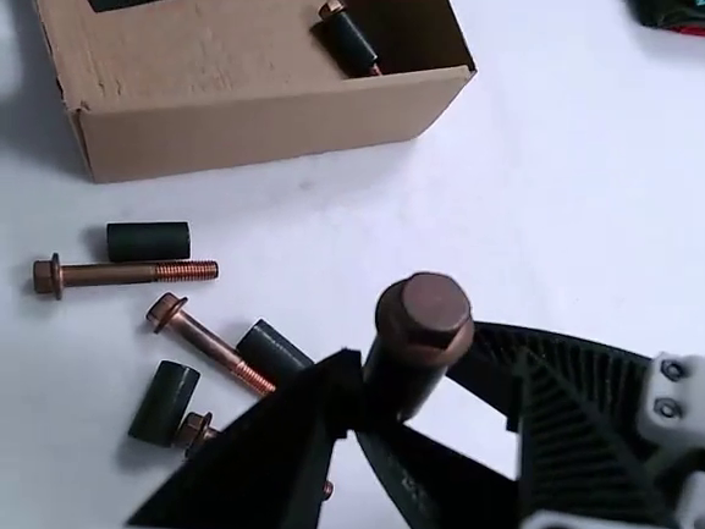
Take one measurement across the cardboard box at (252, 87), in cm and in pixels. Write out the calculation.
Real size ≈ 18.5 cm
Edge pixels: (61, 87), (462, 87)
Size in the image = 462 − 61 = 401 px
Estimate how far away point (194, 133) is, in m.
0.24
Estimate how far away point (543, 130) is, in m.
0.39
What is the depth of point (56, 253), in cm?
23.4
